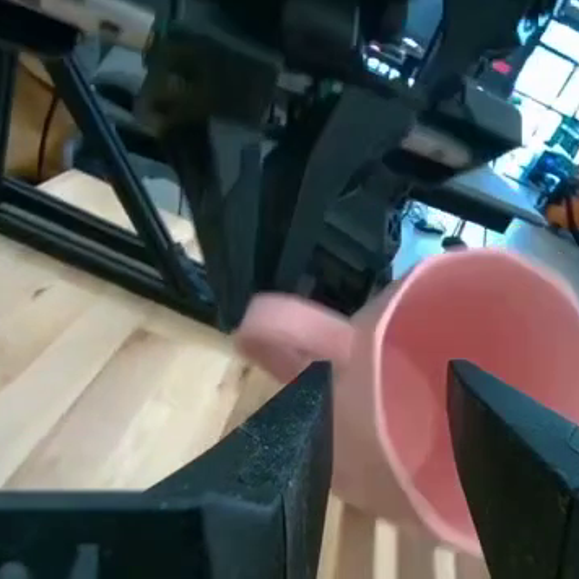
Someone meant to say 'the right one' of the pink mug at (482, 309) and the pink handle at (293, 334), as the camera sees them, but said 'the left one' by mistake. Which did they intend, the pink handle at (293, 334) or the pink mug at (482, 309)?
the pink mug
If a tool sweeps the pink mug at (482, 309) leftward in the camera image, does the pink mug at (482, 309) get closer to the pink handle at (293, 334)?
yes
